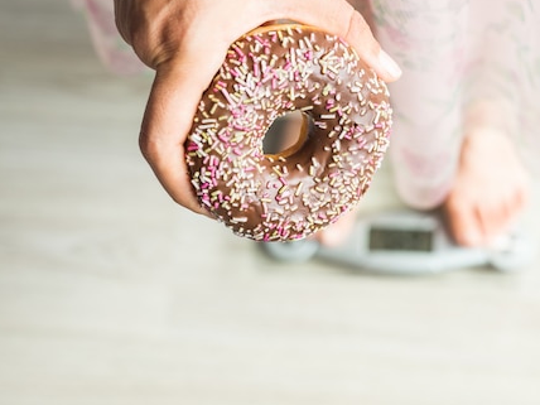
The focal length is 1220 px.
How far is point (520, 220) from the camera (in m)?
1.417
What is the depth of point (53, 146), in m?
1.465
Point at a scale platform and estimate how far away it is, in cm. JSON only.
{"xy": [408, 247], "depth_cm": 139.4}
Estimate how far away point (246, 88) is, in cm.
91.5
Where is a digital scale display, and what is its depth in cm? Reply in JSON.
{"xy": [399, 240], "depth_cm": 139.9}
